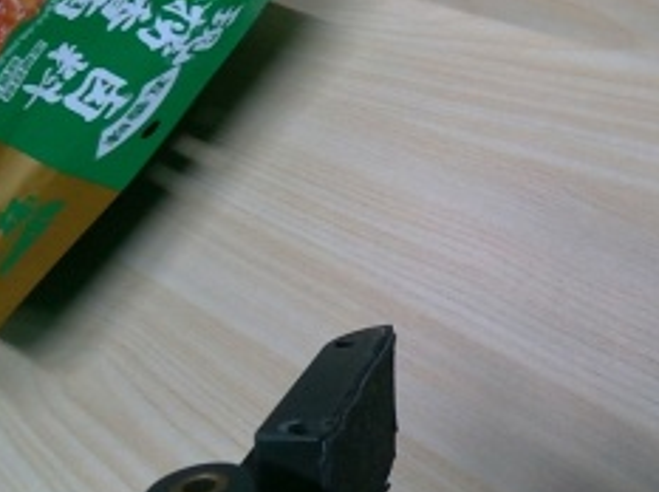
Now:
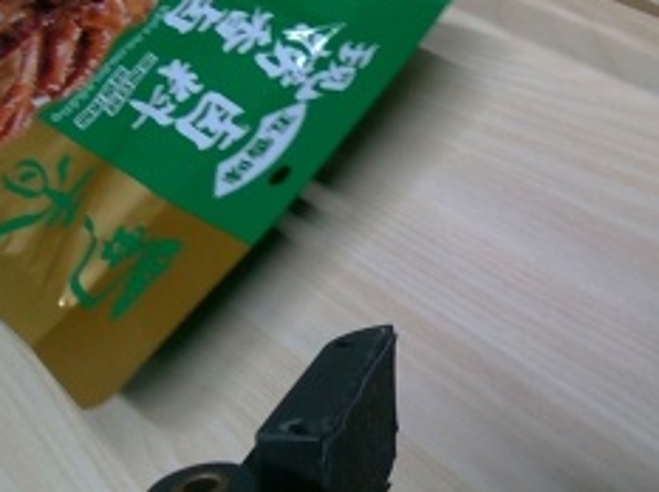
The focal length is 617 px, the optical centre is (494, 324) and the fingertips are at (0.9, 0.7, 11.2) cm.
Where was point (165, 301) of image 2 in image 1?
[44, 252]
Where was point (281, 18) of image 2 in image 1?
out of view
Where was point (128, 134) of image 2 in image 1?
[21, 115]
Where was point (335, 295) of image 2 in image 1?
[210, 236]
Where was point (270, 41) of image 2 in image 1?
[150, 16]
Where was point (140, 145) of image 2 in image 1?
[31, 124]
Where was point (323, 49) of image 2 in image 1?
[200, 18]
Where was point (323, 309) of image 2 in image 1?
[200, 249]
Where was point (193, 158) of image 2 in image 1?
[80, 129]
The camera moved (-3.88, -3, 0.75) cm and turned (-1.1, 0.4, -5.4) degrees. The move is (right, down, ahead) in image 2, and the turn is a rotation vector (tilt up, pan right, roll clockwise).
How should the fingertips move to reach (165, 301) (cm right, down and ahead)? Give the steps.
Match in image 1: (44, 252)
Lens distortion: small
Without the rotation = (44, 252) rotated by (1.1, -0.4, 5.4) degrees = (45, 197)
Shift in x = 45 - 165 = -120 px
Pixels from centre = 45 - 494 = -449 px
Depth = (focal length · move right - pixels from centre · move ahead) / shift = (617 · (-3.88) - (-449) · 0.75) / (-120) = (-2393.96 - (-336.75)) / (-120) = -2057.21 / (-120) = 17.1 cm
Right of the camera = (x - centre x) · depth / focal length = (165 - 494) · 17.1 / 617 = -9.1 cm
Down from the camera = (y - centre y) · depth / focal length = (301 - 324) · 17.1 / 617 = -0.6 cm
Offset = (right, down, depth) - fingertips = (-9.1, -0.6, 17.1) - (0.9, 0.7, 11.2) = (-10.0, -1.3, 5.9) cm
Between the fingers? no
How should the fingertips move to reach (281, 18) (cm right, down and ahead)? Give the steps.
Match in image 1: out of view, so can't triangulate
Estimated depth ≈ 22.2 cm
Right of the camera = (x - centre x) · depth / focal length = (281 - 494) · 22.2 / 617 = -7.7 cm
Down from the camera = (y - centre y) · depth / focal length = (18 - 324) · 22.2 / 617 = -11.0 cm
Offset = (right, down, depth) - fingertips = (-7.7, -11.0, 22.2) - (0.9, 0.7, 11.2) = (-8.6, -11.7, 11.0) cm
Between the fingers? no
